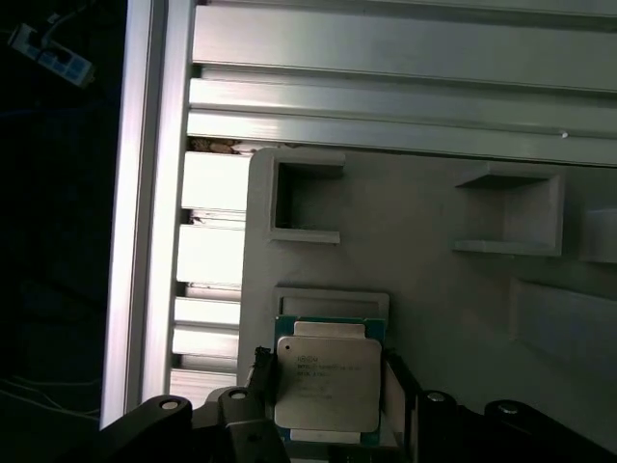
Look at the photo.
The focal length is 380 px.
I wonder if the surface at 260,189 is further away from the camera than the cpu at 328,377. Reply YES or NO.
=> YES.
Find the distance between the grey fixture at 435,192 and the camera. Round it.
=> 20 cm.
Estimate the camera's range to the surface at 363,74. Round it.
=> 21 cm.
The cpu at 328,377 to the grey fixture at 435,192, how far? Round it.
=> 11 cm.
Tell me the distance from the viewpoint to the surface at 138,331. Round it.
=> 21 cm.
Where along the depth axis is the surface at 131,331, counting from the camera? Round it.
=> 21 cm.
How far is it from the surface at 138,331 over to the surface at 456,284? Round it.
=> 17 cm.
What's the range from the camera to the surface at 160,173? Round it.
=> 21 cm.
